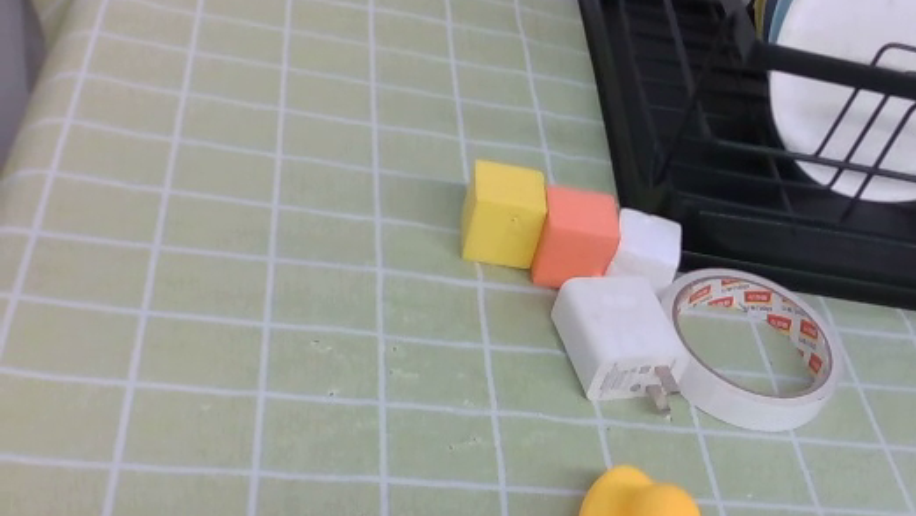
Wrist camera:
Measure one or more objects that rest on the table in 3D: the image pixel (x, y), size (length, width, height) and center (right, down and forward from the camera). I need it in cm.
1. small white cube: [615, 334], [5.4, 4.6, 2.7], [7.2, 3.9, 47.9] cm

